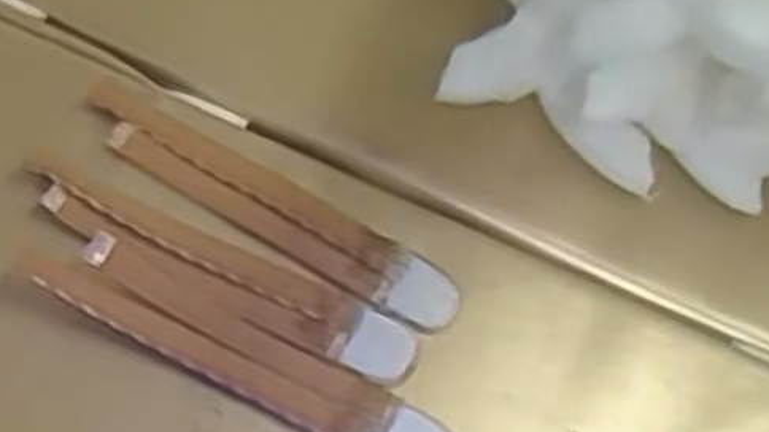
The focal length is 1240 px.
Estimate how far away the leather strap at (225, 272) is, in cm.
42.4
